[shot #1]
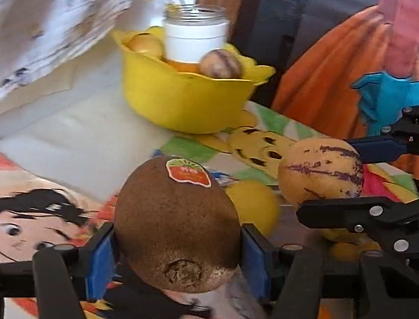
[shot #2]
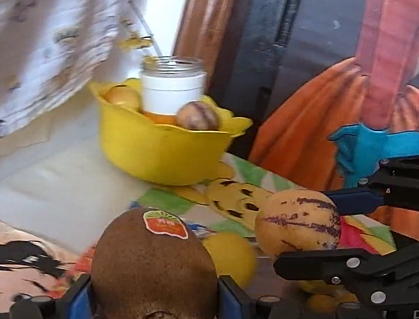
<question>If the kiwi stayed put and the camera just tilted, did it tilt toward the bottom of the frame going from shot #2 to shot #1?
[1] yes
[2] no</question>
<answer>1</answer>
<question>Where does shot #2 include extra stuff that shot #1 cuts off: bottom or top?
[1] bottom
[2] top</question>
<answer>2</answer>
